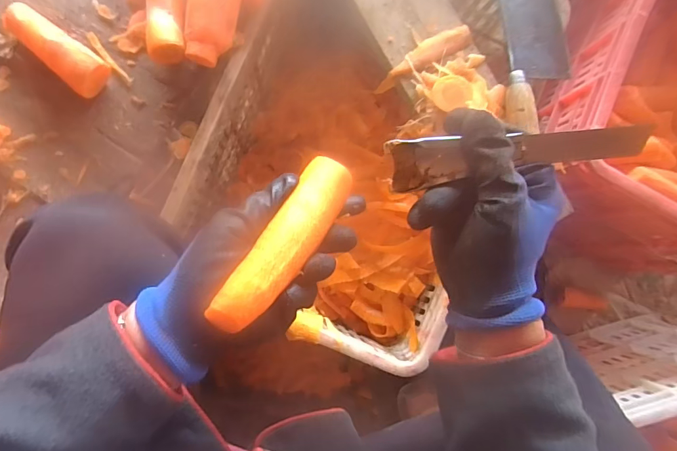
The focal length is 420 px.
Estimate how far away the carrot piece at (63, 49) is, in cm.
45.4
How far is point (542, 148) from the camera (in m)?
0.279
